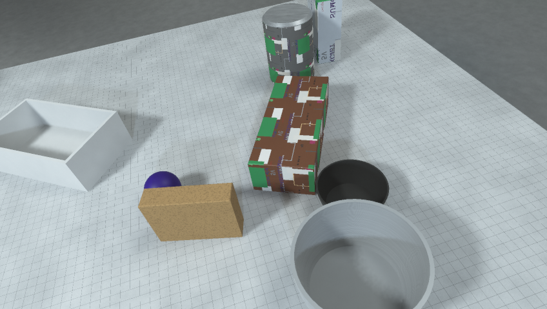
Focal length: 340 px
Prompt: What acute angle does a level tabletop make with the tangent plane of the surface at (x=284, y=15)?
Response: 0 deg.

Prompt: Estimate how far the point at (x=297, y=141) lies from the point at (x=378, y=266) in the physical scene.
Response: 159mm.

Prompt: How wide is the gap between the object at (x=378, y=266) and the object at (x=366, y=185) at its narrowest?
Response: 10mm.

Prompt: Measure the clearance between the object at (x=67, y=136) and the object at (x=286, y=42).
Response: 236mm.

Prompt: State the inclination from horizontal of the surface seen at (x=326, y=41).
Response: 90 deg.

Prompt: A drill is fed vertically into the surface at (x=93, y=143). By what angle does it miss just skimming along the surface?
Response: 0 deg.

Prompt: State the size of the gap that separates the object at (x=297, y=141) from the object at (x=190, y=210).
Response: 43mm.

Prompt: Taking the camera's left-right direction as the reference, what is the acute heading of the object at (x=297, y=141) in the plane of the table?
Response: 79 deg.

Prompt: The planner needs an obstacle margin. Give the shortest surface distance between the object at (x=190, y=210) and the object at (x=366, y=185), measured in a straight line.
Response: 84mm.

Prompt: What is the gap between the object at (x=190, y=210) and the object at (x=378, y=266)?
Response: 72mm.

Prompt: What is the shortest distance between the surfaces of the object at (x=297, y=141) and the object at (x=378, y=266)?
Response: 63mm.

